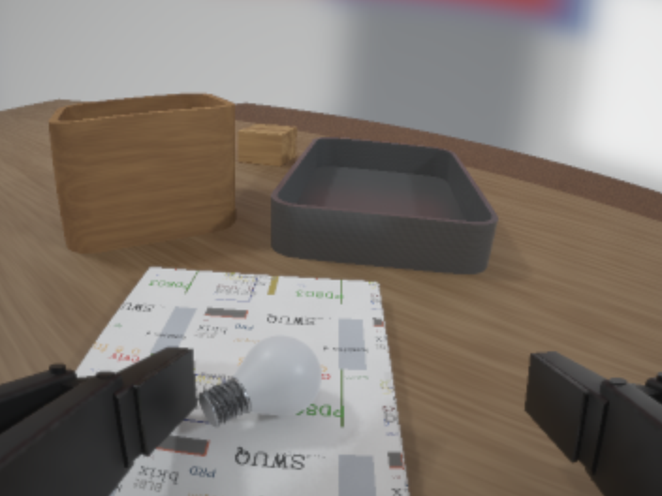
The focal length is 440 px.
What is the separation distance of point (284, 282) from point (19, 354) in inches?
5.29

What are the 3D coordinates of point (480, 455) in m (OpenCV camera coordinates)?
(0.051, 0.072, 0.134)

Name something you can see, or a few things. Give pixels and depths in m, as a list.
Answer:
- book [260,489]: 0.109 m
- tray [382,190]: 0.382 m
- bin [143,170]: 0.248 m
- block [266,145]: 0.439 m
- bulb [266,382]: 0.123 m

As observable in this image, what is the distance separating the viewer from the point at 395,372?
6.84 inches

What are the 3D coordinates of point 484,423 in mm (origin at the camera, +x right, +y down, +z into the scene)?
(57, 66, 147)

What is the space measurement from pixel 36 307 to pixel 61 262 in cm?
5.1

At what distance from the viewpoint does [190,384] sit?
126mm

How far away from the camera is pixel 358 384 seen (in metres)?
0.152

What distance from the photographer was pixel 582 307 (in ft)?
0.735

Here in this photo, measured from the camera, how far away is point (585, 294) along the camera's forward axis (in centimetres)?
23.8

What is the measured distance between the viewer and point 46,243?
25.9cm

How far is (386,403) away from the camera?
144 mm

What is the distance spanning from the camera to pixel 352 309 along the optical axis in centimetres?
19.7

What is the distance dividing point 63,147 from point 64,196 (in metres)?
0.031

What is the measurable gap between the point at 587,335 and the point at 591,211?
0.247 m

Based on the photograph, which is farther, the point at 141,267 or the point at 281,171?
the point at 281,171
